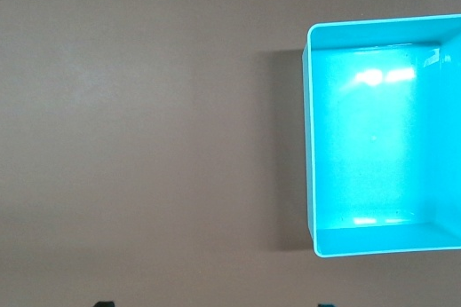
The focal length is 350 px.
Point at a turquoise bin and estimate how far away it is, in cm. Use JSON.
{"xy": [396, 87], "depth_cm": 55.9}
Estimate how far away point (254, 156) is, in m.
0.58
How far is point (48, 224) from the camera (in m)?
0.60
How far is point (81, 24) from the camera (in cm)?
54.2
